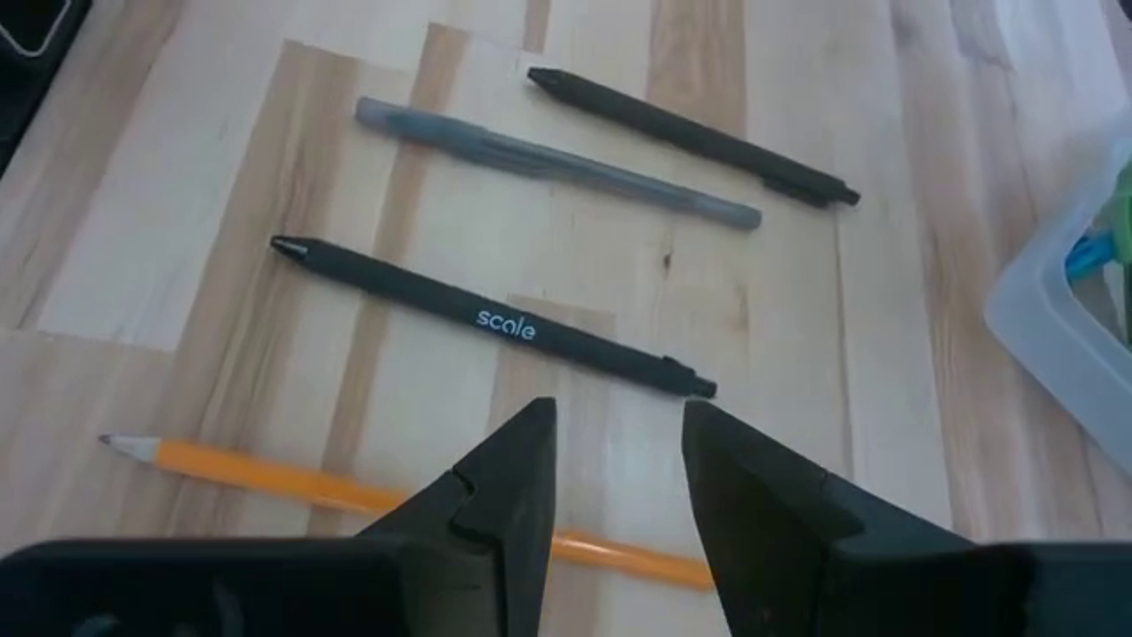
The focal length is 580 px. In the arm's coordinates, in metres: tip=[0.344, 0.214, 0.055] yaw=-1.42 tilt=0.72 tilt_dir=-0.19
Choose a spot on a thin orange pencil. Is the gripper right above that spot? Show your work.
Thin orange pencil: pixel (179, 457)
Spot straight below the gripper: (536, 451)
Error right in the picture: about -0.094 m
Error up in the picture: about -0.005 m
Picture right, in the arm's axes = (cos(yaw), sin(yaw)) = (cos(-1.42), sin(-1.42)) = (0.150, -0.989)
Picture up, in the arm's axes = (-sin(yaw), cos(yaw)) = (0.989, 0.150)
Move = error right * picture right + error up * picture up = -0.094 * (0.150, -0.989) + (-0.005) * (0.989, 0.150) = (-0.019, 0.092) m
Target = tip + move = (0.344, 0.214) + (-0.019, 0.092) = (0.325, 0.306) m
Length of the move = sqrt((-0.019)^2 + 0.092^2) = 0.094 m
Lined up (within 0.02 m)? 0.094 >= 0.02, so no
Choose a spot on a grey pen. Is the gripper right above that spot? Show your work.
Grey pen: pixel (466, 140)
Spot straight below the gripper: (536, 451)
Error right in the picture: about -0.028 m
Error up in the picture: about 0.102 m
Picture right, in the arm's axes = (cos(yaw), sin(yaw)) = (cos(-1.42), sin(-1.42)) = (0.150, -0.989)
Picture up, in the arm's axes = (-sin(yaw), cos(yaw)) = (0.989, 0.150)
Move = error right * picture right + error up * picture up = -0.028 * (0.150, -0.989) + 0.102 * (0.989, 0.150) = (0.097, 0.043) m
Target = tip + move = (0.344, 0.214) + (0.097, 0.043) = (0.441, 0.257) m
Length of the move = sqrt(0.097^2 + 0.043^2) = 0.106 m
Lined up (within 0.02 m)? 0.106 >= 0.02, so no
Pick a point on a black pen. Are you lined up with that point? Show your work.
Black pen: pixel (351, 268)
Spot straight below the gripper: (536, 451)
Error right in the picture: about -0.059 m
Error up in the picture: about 0.050 m
Picture right, in the arm's axes = (cos(yaw), sin(yaw)) = (cos(-1.42), sin(-1.42)) = (0.150, -0.989)
Picture up, in the arm's axes = (-sin(yaw), cos(yaw)) = (0.989, 0.150)
Move = error right * picture right + error up * picture up = -0.059 * (0.150, -0.989) + 0.050 * (0.989, 0.150) = (0.041, 0.066) m
Target = tip + move = (0.344, 0.214) + (0.041, 0.066) = (0.385, 0.280) m
Length of the move = sqrt(0.041^2 + 0.066^2) = 0.078 m
Lined up (within 0.02 m)? 0.078 >= 0.02, so no
